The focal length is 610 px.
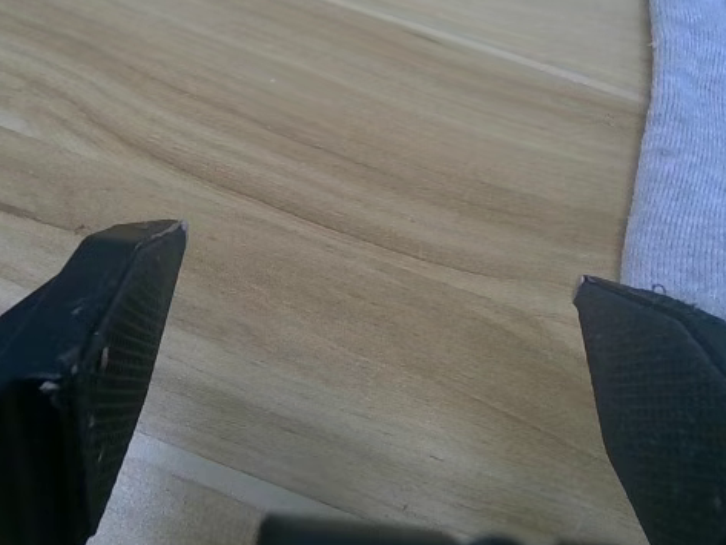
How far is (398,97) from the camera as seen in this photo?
21.6 cm

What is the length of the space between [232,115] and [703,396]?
179 millimetres

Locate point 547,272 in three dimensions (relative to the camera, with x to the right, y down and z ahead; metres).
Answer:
(0.055, 0.000, 0.183)

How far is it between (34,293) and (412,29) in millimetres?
200

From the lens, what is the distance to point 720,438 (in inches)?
2.72

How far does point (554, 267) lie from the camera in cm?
18.4

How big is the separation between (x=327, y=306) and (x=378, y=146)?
62 millimetres

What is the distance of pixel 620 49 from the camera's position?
227 millimetres

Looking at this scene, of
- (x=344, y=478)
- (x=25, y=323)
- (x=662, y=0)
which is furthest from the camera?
(x=662, y=0)

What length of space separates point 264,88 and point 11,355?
17.6 centimetres

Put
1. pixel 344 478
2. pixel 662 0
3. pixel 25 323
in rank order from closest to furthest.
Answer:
pixel 25 323 < pixel 344 478 < pixel 662 0

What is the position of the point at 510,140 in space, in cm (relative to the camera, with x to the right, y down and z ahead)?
(5.0, -4.5, 20.6)

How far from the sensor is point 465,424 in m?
0.163

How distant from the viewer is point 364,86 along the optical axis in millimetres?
219

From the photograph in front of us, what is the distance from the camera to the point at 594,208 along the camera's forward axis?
19.5 cm

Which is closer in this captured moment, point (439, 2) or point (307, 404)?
point (307, 404)

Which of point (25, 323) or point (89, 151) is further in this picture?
point (89, 151)

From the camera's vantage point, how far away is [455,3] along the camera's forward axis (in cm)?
23.9

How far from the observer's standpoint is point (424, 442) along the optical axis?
16.2 cm

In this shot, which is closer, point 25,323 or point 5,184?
point 25,323

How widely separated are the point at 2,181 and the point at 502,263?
0.157m

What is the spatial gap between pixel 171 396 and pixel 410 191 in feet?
0.316

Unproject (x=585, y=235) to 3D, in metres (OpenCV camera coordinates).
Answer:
(0.069, -0.012, 0.191)
